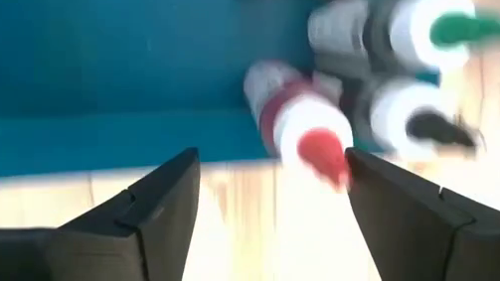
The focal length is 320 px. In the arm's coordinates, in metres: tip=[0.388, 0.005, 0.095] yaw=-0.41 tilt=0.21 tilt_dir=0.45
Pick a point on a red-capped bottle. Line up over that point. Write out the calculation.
Red-capped bottle: pixel (305, 131)
Where the gripper would land: (255, 130)
Offset right in the picture: about 0.015 m
Offset up in the picture: about 0.006 m
Picture right, in the arm's axes = (cos(yaw), sin(yaw)) = (cos(-0.41), sin(-0.41)) = (0.917, -0.399)
Picture up, in the arm's axes = (-sin(yaw), cos(yaw)) = (0.399, 0.917)
Move = offset right * picture right + offset up * picture up = 0.015 * (0.917, -0.399) + 0.006 * (0.399, 0.917) = (0.016, 0.000) m
Target = tip + move = (0.388, 0.005) + (0.016, 0.000) = (0.404, 0.005) m
Length of the move = sqrt(0.016^2 + 0.000^2) = 0.016 m
Already lined up (within 0.02 m)? 0.016 < 0.02, so yes
